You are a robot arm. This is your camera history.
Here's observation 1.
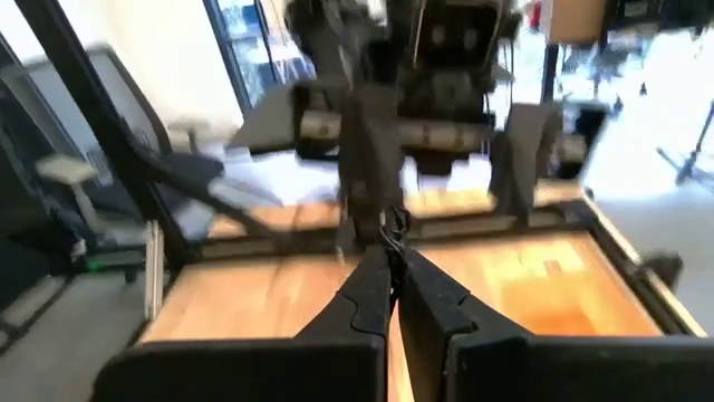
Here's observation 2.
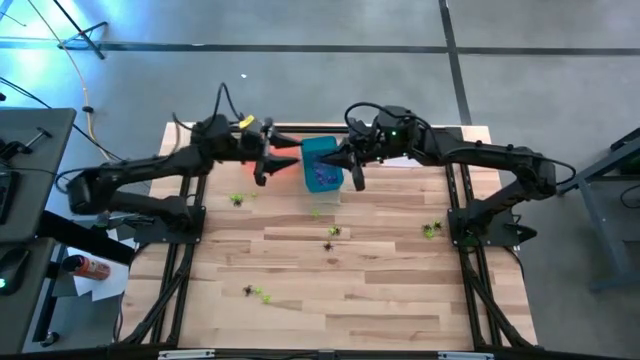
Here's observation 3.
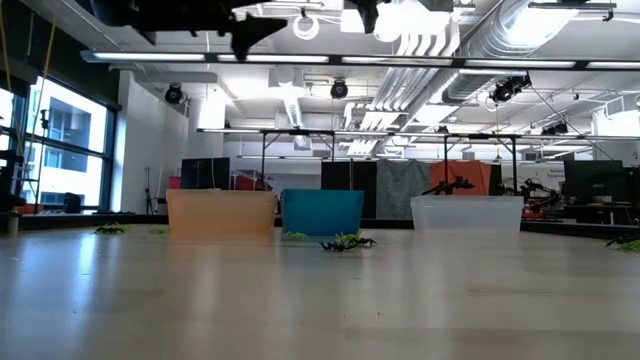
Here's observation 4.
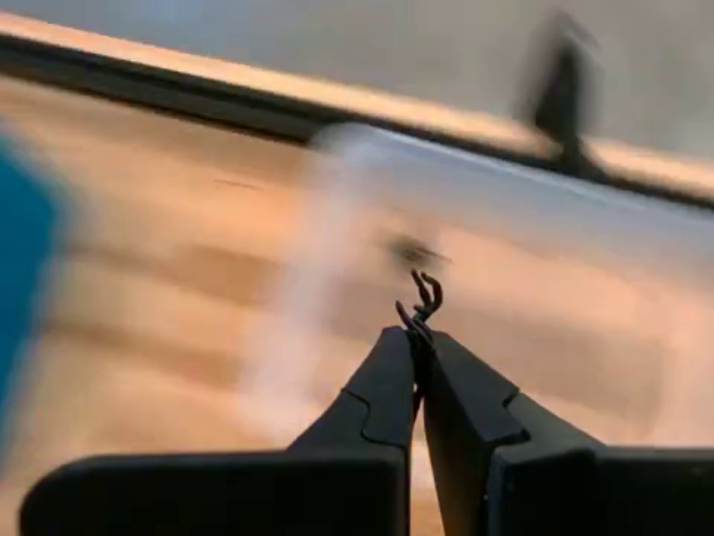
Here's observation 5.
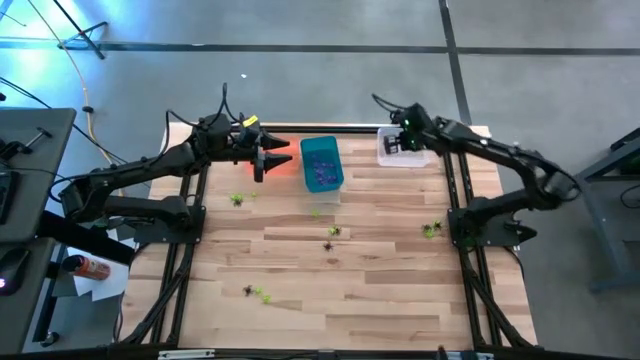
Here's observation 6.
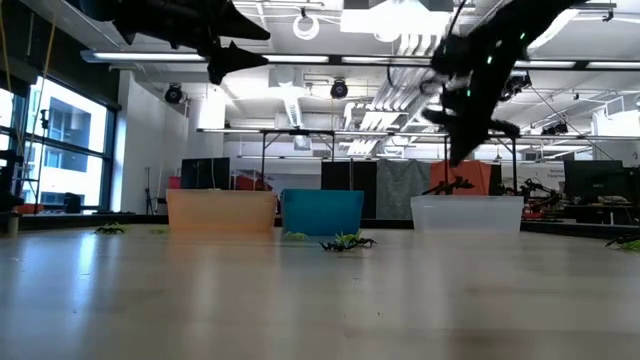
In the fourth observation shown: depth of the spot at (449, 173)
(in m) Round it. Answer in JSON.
{"estimate_m": 0.2}
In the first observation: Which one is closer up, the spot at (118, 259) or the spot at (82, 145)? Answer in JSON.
{"estimate": "spot at (118, 259)"}
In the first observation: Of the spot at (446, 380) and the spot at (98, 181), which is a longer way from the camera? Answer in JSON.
{"estimate": "spot at (98, 181)"}
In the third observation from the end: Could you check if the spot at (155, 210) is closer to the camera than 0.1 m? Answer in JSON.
{"estimate": false}
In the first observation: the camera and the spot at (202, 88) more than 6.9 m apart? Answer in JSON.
{"estimate": false}
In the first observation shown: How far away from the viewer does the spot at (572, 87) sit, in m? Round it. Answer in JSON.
{"estimate_m": 3.1}
